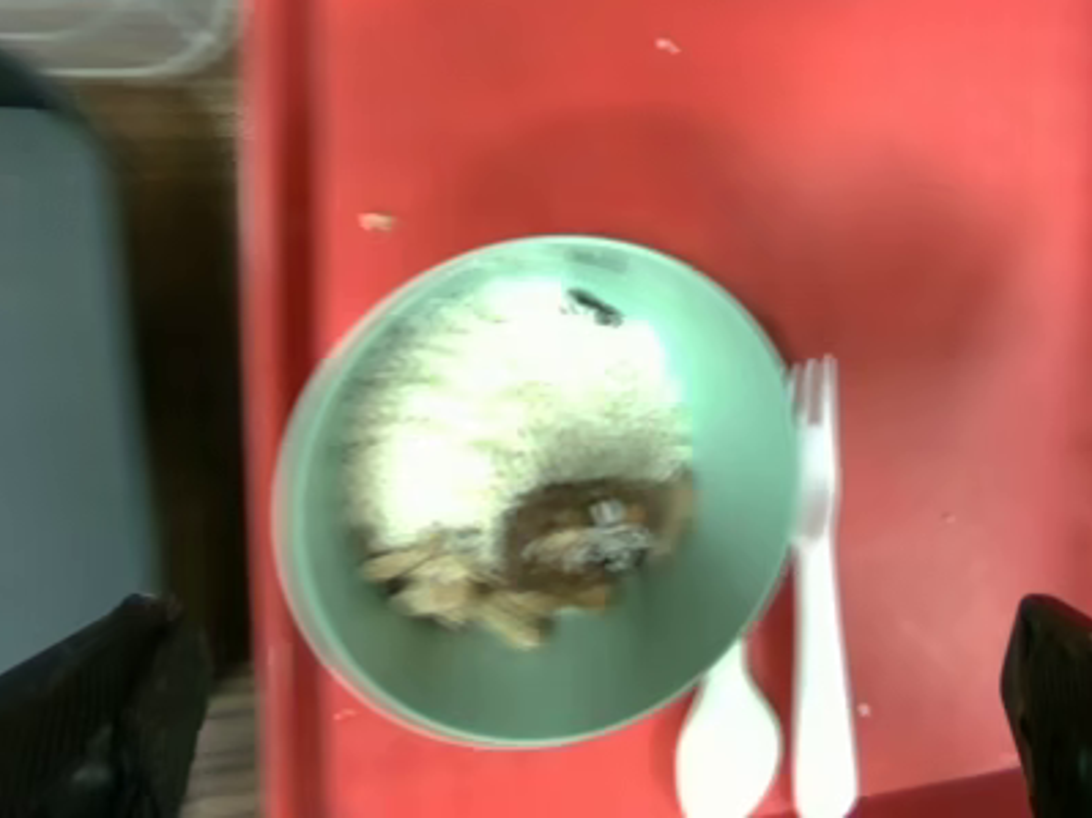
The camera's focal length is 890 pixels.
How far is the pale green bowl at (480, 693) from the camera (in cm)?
21.1
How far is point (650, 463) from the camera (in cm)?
24.2
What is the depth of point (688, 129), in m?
0.243
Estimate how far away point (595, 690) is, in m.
0.220
